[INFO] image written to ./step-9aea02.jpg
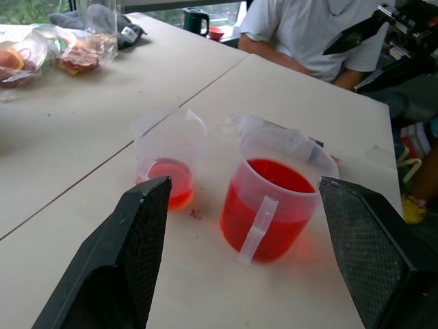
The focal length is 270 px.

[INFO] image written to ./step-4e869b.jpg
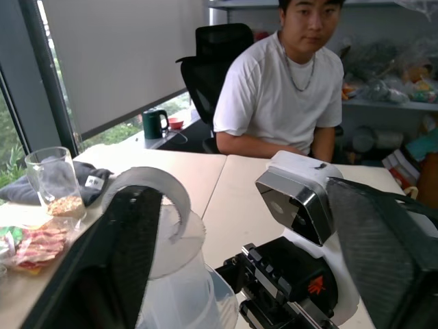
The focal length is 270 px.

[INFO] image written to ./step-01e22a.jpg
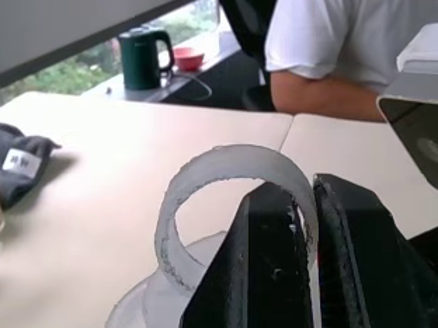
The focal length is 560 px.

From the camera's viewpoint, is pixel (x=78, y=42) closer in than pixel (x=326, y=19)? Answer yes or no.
no
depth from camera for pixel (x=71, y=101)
Approximately 73.6 cm.
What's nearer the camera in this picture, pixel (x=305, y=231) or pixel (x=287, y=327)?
Pixel (x=287, y=327) is nearer.
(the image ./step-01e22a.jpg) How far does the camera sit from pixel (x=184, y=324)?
6.9 cm from the camera.
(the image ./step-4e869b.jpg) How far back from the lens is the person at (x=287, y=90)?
Roughly 89.1 cm.
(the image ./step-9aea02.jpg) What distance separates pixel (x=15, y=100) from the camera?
I'd estimate 39.0 cm.
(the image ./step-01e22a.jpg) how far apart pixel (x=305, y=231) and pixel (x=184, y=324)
Roughly 3.0 cm.
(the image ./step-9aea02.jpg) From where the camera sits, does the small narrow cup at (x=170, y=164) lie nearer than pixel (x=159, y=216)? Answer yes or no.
no
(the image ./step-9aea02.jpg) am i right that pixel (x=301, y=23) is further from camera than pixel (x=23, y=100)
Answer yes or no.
yes
